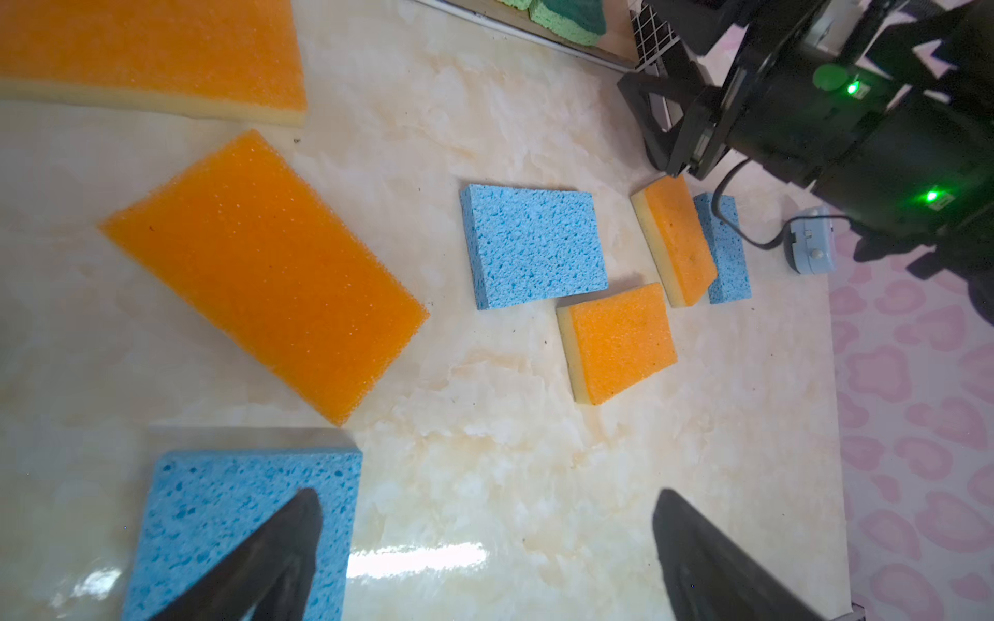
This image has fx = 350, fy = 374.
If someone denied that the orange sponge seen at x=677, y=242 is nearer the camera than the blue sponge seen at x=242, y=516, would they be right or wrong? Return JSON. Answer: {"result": "right"}
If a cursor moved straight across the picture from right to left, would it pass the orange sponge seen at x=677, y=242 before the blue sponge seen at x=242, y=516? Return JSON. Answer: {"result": "yes"}
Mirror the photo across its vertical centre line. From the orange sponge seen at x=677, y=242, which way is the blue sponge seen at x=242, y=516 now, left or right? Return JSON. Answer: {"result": "right"}
